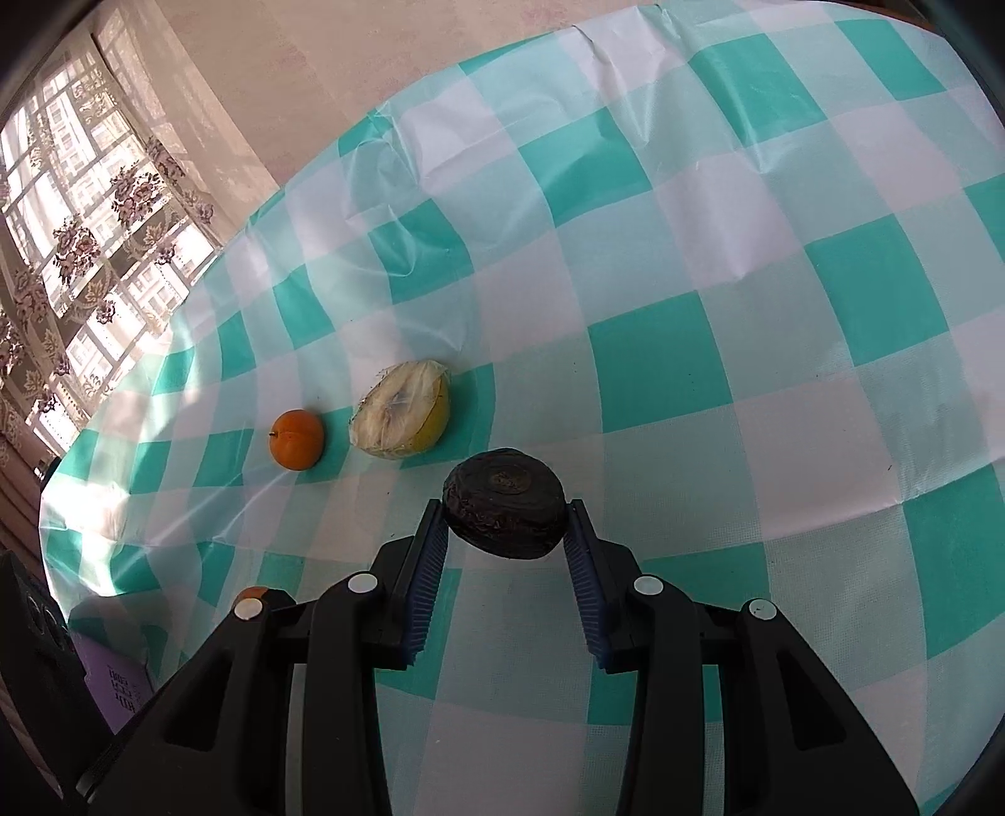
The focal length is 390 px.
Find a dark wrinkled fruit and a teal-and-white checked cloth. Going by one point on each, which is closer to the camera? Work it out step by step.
Dark wrinkled fruit: pixel (504, 499), depth ≈ 11.0 cm
Teal-and-white checked cloth: pixel (696, 250), depth ≈ 15.2 cm
Depths: 11.0 < 15.2
Answer: dark wrinkled fruit
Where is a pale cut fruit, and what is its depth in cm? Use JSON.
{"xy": [399, 420], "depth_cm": 18.9}
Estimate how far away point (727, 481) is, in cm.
11.8
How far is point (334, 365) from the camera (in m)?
0.266
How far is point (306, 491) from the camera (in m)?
0.244
